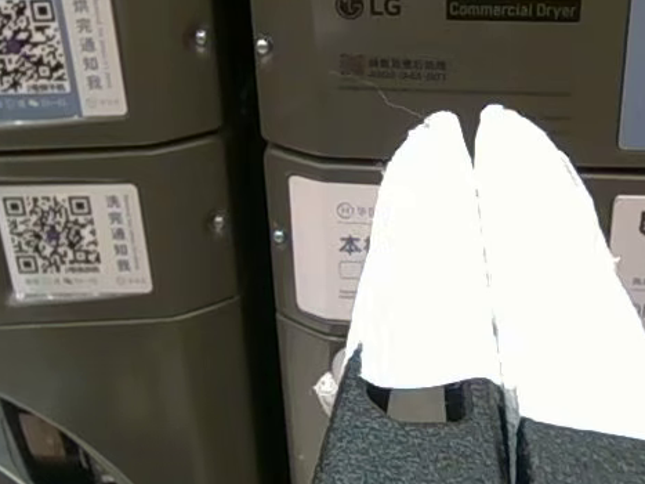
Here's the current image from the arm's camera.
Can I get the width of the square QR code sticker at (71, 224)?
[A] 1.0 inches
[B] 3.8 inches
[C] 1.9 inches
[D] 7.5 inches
B
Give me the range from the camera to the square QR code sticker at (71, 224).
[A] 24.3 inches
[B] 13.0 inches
A
